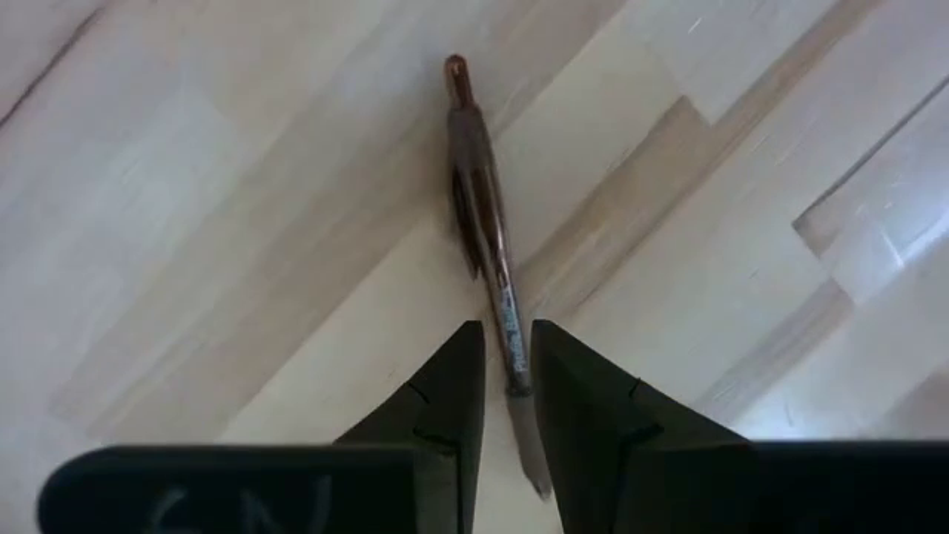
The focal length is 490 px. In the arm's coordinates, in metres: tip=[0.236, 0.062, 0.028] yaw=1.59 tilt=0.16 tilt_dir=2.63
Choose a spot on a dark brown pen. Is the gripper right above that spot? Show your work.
Dark brown pen: at (476, 190)
Spot straight below the gripper: (498, 305)
Gap right in the picture ≈ -0.006 m
Gap up in the picture ≈ 0.033 m
Picture right, in the arm's axes = (cos(yaw), sin(yaw)) = (cos(1.59), sin(1.59)) = (-0.019, 1.000)
Picture up, in the arm's axes = (-sin(yaw), cos(yaw)) = (-1.000, -0.019)
Move = gap right × picture right + gap up × picture up = -0.006 × (-0.019, 1.000) + 0.033 × (-1.000, -0.019) = (-0.033, -0.007) m
Goal = tip + move = (0.236, 0.062) + (-0.033, -0.007) = (0.203, 0.055) m
Distance to move = √((-0.033)² + (-0.007)²) = 0.034 m
Lined up (within 0.02 m)? 0.034 ≥ 0.02, so no
